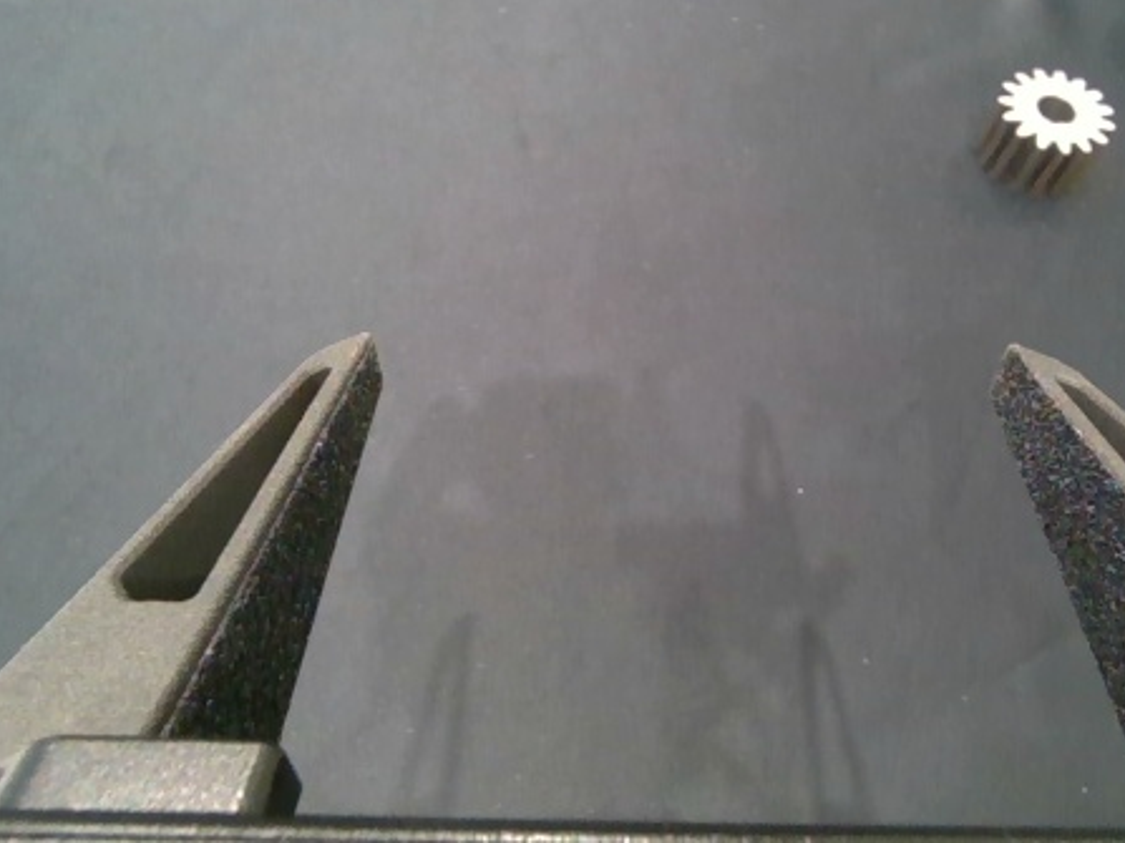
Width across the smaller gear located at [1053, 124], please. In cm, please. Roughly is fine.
4 cm
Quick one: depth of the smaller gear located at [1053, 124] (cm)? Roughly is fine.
30 cm
